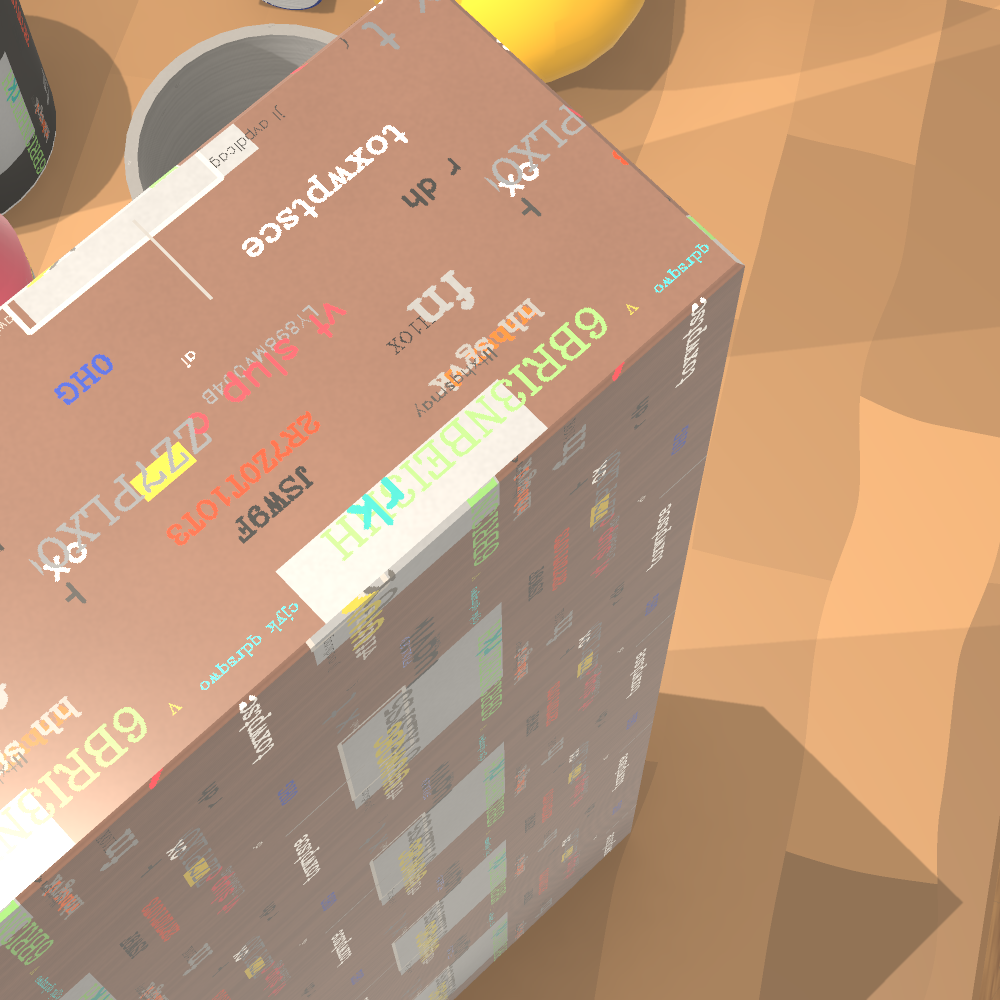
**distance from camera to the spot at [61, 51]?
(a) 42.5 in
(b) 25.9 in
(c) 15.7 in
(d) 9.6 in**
b

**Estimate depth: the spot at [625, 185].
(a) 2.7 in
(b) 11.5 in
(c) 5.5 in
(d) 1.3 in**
b

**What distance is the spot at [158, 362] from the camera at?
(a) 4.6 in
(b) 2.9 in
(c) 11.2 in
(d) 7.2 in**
c

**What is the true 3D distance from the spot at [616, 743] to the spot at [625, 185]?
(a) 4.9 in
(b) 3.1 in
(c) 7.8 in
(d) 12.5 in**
c

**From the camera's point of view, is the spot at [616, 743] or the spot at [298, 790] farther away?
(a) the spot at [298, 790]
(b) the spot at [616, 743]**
b

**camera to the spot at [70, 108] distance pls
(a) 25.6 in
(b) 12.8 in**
a

